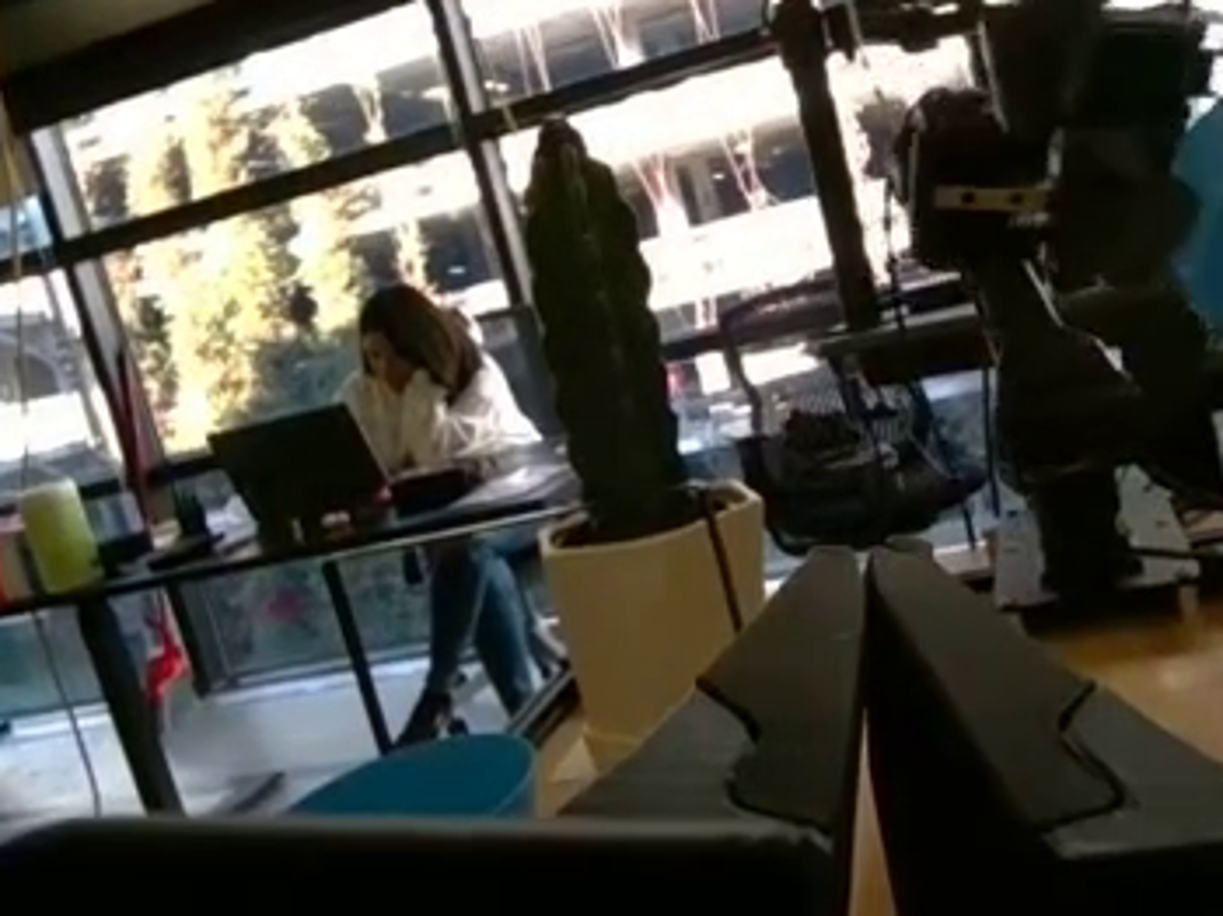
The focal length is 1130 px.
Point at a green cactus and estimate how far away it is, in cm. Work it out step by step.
Position in the image: (592, 274)
Edges: (544, 340), (654, 318)
Apparent span = sqrt((654 - 544)**2 + (340 - 318)**2) = 112 px
True span ~ 6.3 cm
Depth = focal length * true span / apparent span = 1130 * 6.3 / 112 = 63.6 cm
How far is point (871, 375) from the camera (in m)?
1.296
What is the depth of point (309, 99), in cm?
339.8
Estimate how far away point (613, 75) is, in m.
3.292
